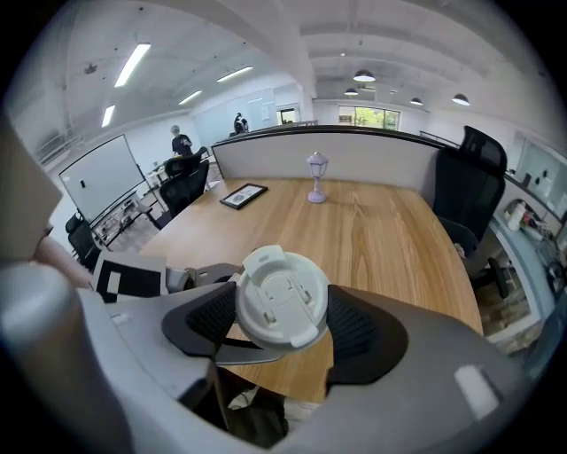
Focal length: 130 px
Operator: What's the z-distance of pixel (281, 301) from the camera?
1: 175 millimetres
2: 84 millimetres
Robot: 2
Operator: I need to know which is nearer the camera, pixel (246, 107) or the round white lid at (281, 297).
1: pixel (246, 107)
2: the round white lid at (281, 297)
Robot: 2
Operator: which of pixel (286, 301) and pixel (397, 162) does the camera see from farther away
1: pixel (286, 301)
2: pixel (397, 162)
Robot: 2
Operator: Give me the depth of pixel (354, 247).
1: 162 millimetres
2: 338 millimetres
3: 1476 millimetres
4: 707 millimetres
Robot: 2
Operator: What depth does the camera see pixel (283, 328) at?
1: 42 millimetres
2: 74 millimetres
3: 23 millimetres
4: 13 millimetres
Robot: 2
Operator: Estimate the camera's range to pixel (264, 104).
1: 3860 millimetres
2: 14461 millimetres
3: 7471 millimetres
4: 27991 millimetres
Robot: 1
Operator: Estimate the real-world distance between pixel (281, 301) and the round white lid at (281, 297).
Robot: 3 millimetres
